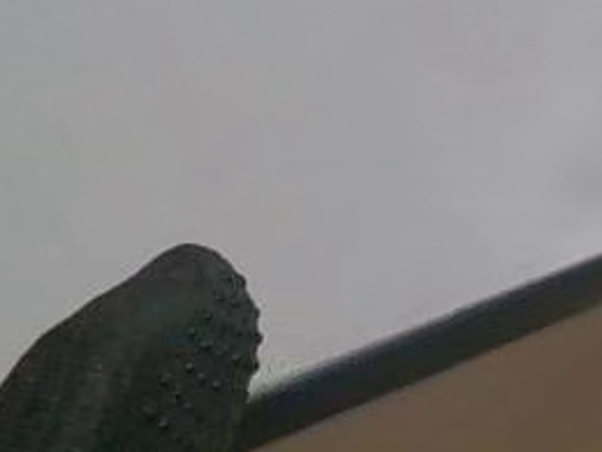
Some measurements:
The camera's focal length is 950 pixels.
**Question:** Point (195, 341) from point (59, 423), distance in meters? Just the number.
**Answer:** 0.018

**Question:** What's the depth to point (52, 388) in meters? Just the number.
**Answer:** 0.072

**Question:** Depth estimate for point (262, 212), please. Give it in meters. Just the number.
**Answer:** 0.145

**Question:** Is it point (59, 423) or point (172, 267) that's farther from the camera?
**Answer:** point (172, 267)

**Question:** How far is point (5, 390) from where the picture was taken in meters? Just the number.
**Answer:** 0.074

